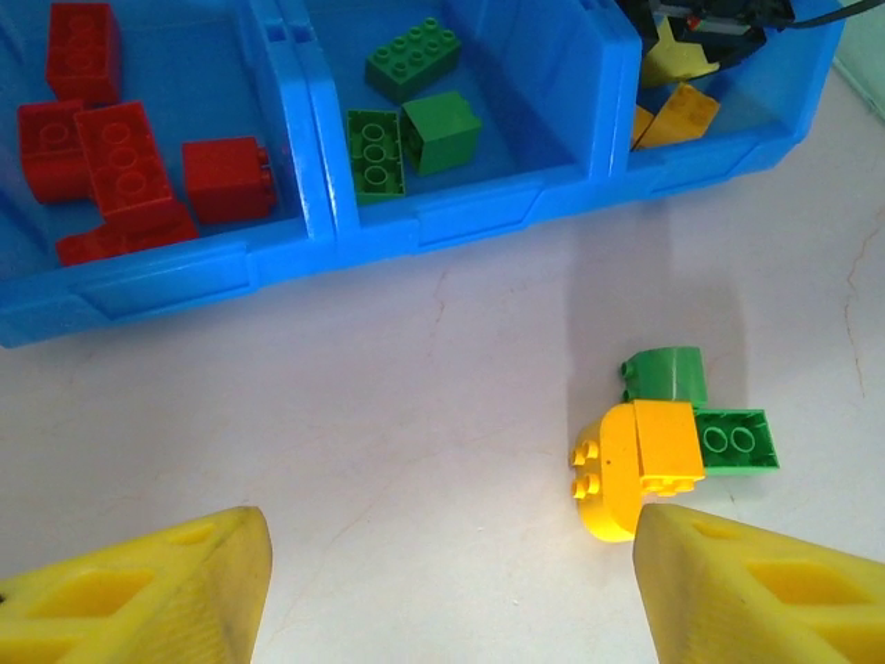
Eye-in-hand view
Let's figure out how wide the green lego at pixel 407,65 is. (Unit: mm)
36

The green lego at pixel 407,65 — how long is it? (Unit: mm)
68

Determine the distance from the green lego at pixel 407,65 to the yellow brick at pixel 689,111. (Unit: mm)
186

